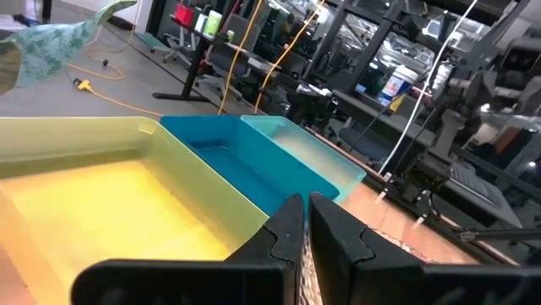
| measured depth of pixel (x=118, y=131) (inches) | 14 |
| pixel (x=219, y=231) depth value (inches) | 13 |
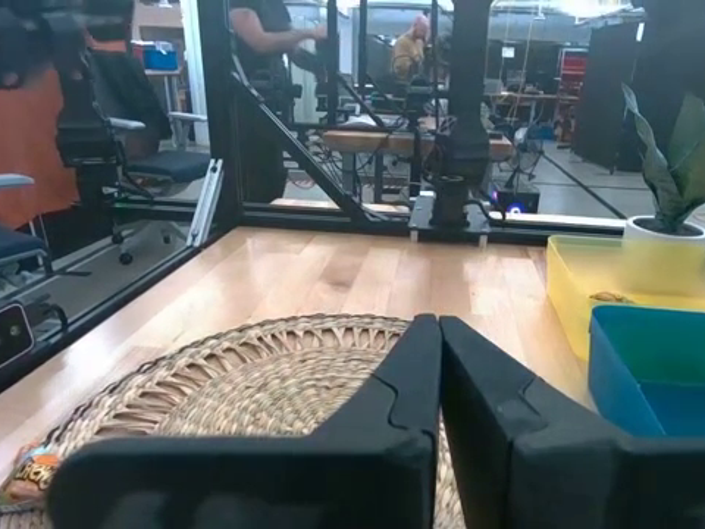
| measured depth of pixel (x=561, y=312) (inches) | 19 |
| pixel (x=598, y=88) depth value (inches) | 180 |
